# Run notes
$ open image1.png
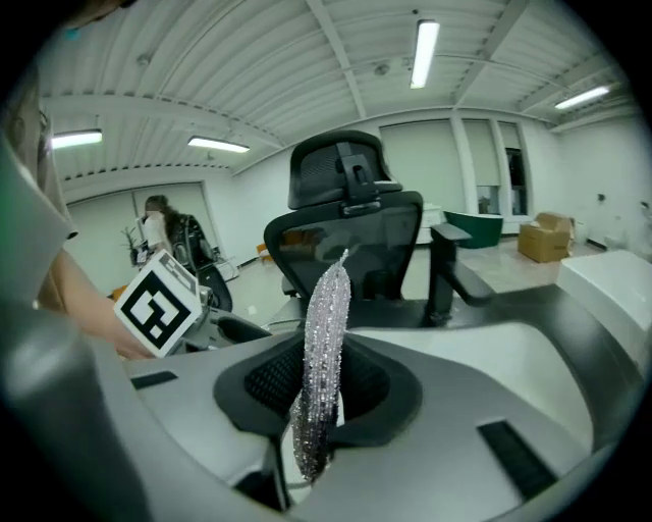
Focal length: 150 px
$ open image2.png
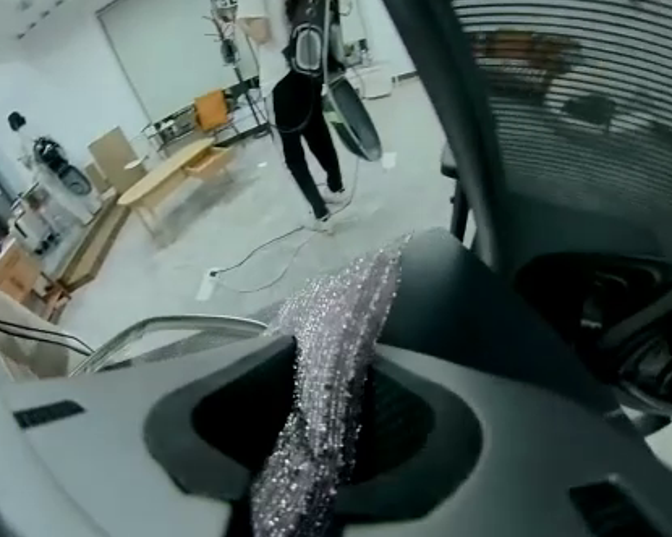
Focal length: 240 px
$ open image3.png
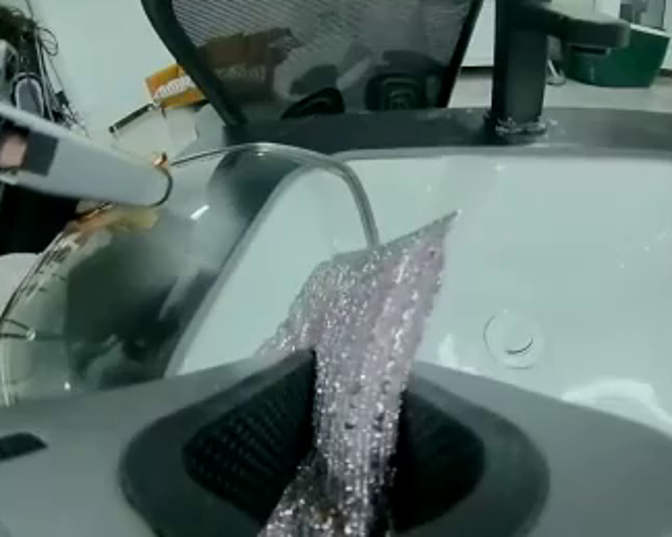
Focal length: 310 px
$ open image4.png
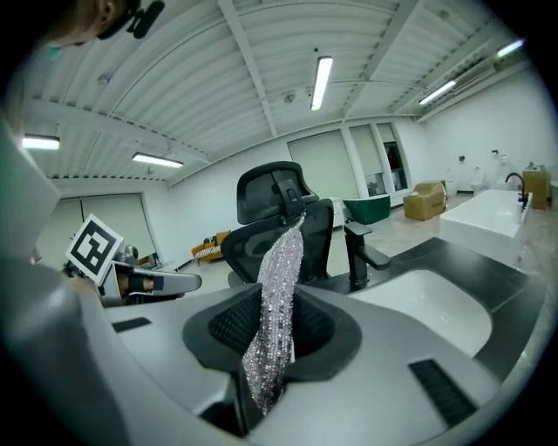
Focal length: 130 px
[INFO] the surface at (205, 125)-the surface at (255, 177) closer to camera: surface at (255, 177)
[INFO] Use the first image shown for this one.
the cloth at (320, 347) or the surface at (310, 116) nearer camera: cloth at (320, 347)
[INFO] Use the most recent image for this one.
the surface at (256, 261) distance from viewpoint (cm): 48
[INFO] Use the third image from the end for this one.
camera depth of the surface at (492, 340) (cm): 12
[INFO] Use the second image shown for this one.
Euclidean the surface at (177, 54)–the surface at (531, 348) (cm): 405
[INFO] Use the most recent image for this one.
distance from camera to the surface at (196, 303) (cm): 6
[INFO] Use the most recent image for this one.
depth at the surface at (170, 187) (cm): 368
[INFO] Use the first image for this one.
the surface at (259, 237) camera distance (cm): 427
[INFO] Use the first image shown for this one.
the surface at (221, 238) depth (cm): 374
